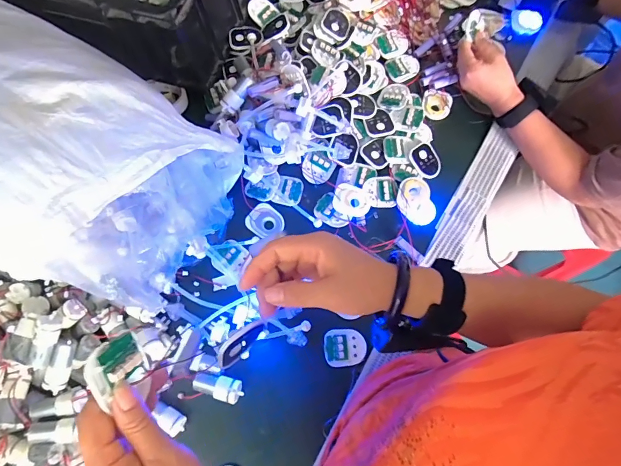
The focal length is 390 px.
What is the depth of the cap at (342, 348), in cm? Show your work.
Opposite edges: (323, 348), (367, 348)
Physical size ~ 6.3 cm
Size in the image = 367 - 323 = 44 px
Depth = focal length * physical size / size in the image = 390 * 6.3 / 44 = 55.8 cm
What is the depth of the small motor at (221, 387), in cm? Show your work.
Opposite edges: (193, 379), (243, 395)
Physical size ~ 7.2 cm
Size in the image = sqrt((243 - 193)**2 + (395 - 379)**2) = 52 px
Depth = focal length * physical size / size in the image = 390 * 7.2 / 52 = 54.0 cm
